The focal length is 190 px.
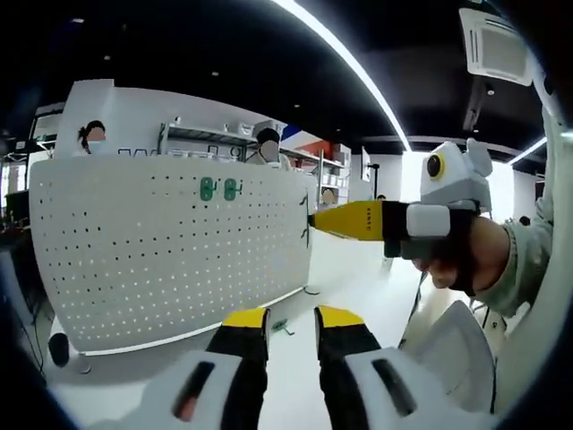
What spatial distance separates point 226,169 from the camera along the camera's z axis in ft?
1.129

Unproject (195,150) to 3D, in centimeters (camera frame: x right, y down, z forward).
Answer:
(-141.1, -103.8, 246.9)

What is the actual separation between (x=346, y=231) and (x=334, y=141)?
18.121 feet

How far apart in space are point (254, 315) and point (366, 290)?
59.9 cm

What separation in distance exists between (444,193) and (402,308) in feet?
1.606

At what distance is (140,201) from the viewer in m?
0.233

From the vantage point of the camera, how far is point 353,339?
0.219 feet

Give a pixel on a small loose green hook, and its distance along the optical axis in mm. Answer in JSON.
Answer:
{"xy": [280, 326], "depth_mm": 396}

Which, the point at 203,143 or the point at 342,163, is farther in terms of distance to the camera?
the point at 342,163

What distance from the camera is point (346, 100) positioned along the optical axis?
296.8 cm

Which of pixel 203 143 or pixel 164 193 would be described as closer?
pixel 164 193

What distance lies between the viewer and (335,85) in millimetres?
2499

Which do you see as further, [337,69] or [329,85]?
[329,85]

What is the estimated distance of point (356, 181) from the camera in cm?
535.1

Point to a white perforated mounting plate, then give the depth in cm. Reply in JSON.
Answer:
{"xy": [170, 260], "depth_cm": 28.5}

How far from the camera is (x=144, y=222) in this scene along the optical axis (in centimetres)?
24.3

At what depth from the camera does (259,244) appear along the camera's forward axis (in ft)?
1.429

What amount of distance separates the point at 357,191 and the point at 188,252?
218.08 inches

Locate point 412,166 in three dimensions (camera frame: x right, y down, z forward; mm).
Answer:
(3672, -1586, 4664)
